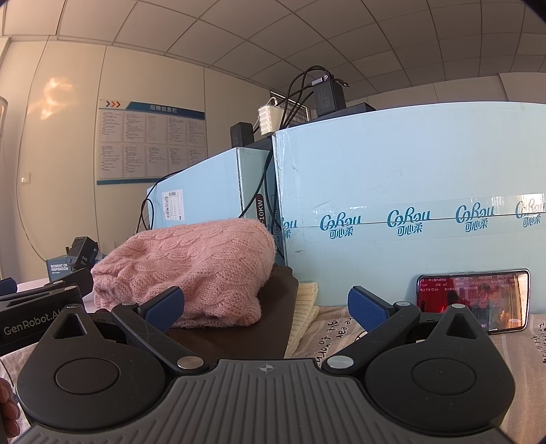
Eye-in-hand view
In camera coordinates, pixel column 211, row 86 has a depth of 2.6 meters.
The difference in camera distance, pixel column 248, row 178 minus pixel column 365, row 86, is -2.8 meters.
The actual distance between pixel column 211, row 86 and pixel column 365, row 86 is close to 2.3 meters.
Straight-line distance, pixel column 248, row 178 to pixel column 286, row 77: 3.2 meters.
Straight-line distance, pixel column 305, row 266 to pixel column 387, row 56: 3.2 meters.
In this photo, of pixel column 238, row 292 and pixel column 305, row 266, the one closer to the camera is pixel column 238, row 292.
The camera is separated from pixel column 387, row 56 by 2.3 meters.
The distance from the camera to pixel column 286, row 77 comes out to 3.0 meters.
